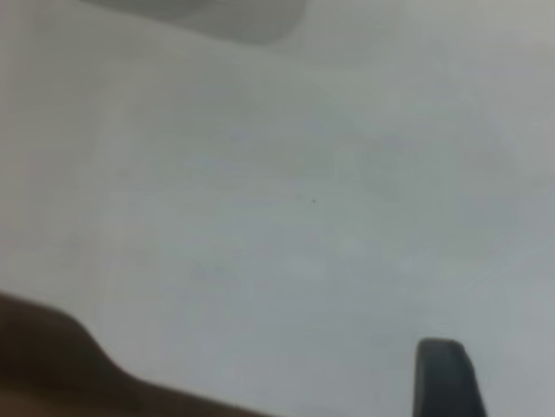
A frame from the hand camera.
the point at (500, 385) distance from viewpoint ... 16 in
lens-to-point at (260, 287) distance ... 16 in
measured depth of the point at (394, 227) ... 17 in
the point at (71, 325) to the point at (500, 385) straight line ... 10 in
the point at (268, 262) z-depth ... 17 in
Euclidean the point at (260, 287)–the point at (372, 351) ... 3 in
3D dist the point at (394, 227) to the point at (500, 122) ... 4 in
